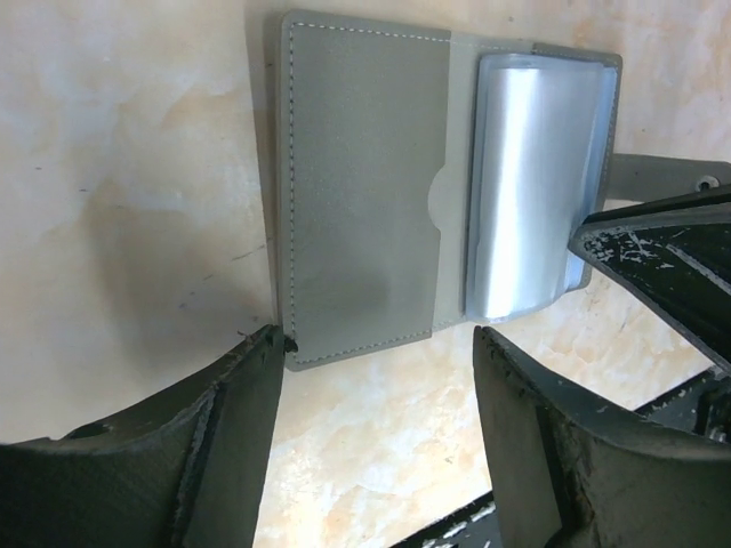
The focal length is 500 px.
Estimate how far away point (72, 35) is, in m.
0.107
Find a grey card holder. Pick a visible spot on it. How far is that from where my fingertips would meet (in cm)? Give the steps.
Where the fingertips would meet: at (377, 338), depth ≈ 14.9 cm
Grey card holder: at (377, 77), depth ≈ 15.0 cm
Ahead = object depth − fingertip depth = 15.0 − 14.9 = 0.1 cm
Right of the fingertips ≈ 0.0 cm
Down from the fingertips ≈ -7.9 cm
Straight-line distance = √(ahead² + right² + down²) = √(0.1² + 0.0² + (-7.9)²) = 7.9 cm
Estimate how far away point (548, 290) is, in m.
0.204
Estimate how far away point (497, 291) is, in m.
0.191
